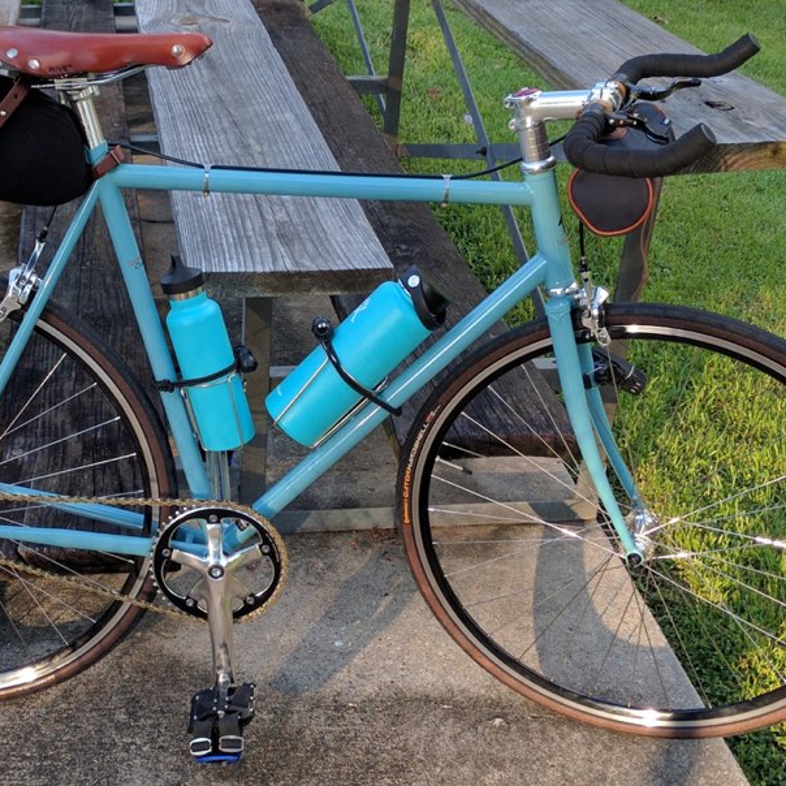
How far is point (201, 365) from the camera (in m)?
2.170
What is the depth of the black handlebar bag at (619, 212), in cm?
190.0
